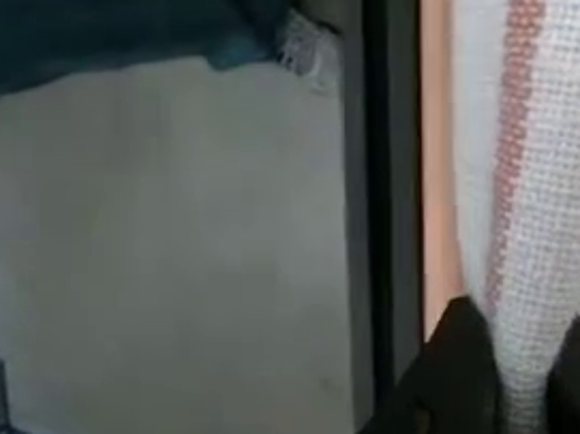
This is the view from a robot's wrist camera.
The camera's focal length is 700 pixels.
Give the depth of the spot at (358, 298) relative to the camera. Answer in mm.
160 mm from the camera.

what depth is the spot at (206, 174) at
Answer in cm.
That's 125.6 cm.

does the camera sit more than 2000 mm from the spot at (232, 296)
no

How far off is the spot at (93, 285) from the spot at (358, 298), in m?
~1.428 m

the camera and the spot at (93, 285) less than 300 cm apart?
yes

